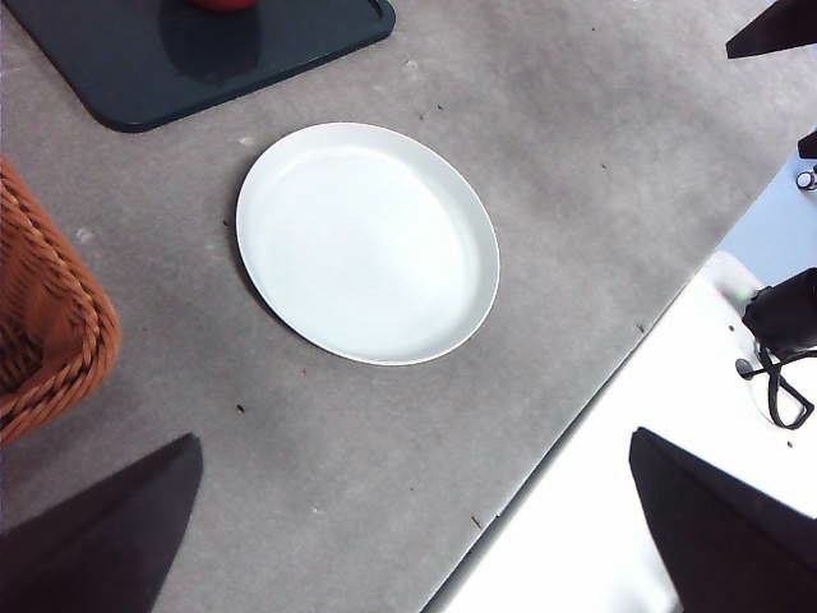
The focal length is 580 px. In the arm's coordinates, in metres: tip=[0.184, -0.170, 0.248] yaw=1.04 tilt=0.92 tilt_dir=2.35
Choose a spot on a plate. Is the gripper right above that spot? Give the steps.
Plate: at (369, 243)
Spot straight below the gripper: (287, 563)
Error right in the picture ≈ 0.034 m
Error up in the picture ≈ 0.208 m
Picture right, in the arm's axes = (cos(yaw), sin(yaw)) = (cos(1.04), sin(1.04)) = (0.506, 0.862)
Picture up, in the arm's axes = (-sin(yaw), cos(yaw)) = (-0.862, 0.506)
Move = error right × picture right + error up × picture up = 0.034 × (0.506, 0.862) + 0.208 × (-0.862, 0.506) = (-0.162, 0.135) m
New position = tip + move = (0.184, -0.170) + (-0.162, 0.135) = (0.022, -0.035) m
Length of the move = √((-0.162)² + 0.135²) = 0.211 m
Lined up (within 0.02 m)? 0.211 ≥ 0.02, so no
